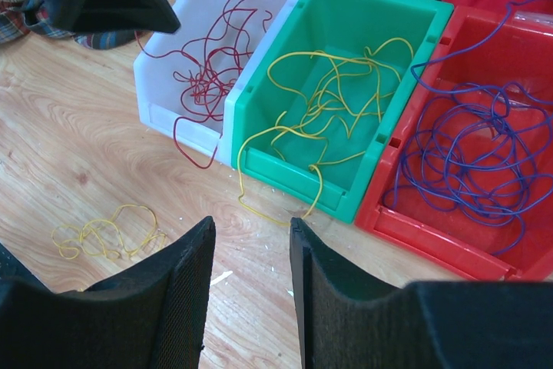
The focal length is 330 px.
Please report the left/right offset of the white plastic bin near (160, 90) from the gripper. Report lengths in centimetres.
Estimate: 10.4 cm to the left.
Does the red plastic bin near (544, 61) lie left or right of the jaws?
I'd say right.
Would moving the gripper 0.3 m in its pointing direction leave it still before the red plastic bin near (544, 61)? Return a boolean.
false
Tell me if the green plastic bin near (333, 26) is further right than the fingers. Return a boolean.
true
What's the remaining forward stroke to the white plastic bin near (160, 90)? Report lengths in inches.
8.3 in ahead.
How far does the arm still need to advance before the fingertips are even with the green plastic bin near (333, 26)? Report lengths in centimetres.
About 24.0 cm along the axis.
